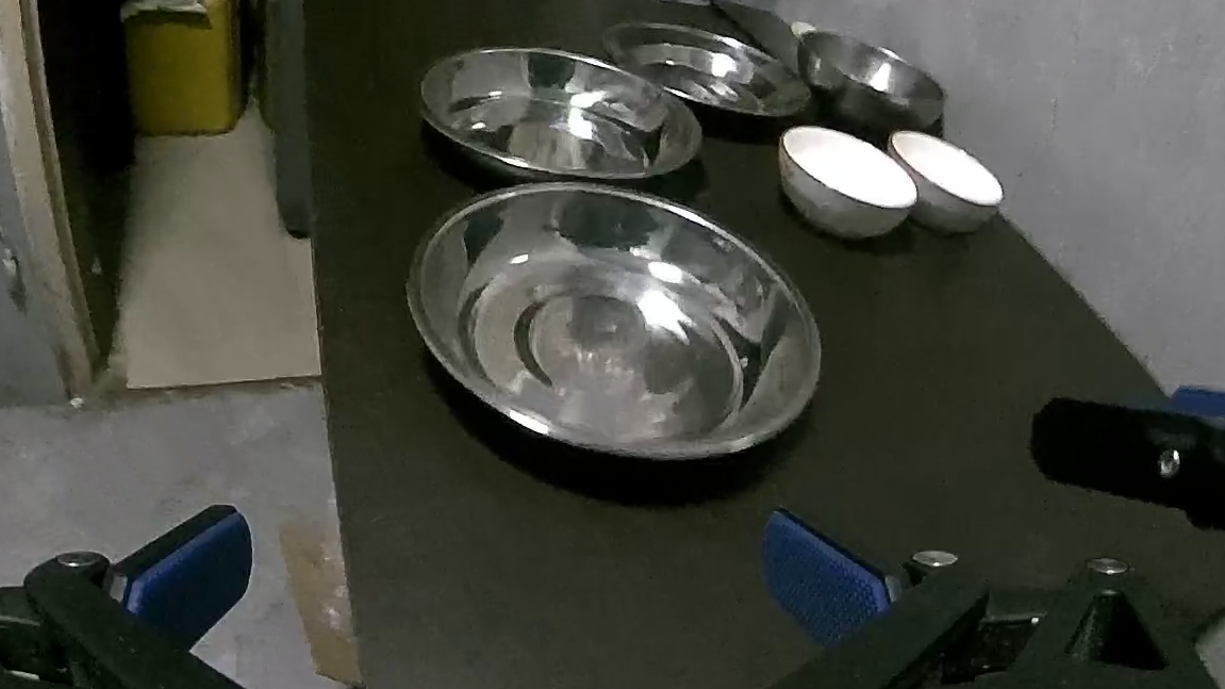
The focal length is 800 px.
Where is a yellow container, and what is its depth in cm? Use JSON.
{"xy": [181, 55], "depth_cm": 168.5}
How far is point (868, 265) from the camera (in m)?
0.420
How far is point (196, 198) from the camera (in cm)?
166.2
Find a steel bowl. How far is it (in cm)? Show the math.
Position in the image: (607, 320)
Edge pixels: (408, 283), (820, 358)
Size in the image = sqrt((820 - 408)**2 + (358 - 283)**2) = 419 px
Real size ~ 16.5 cm
Distance from the camera = focal length * real size / size in the image = 800 * 16.5 / 419 = 31.5 cm
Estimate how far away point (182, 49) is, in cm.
167.0
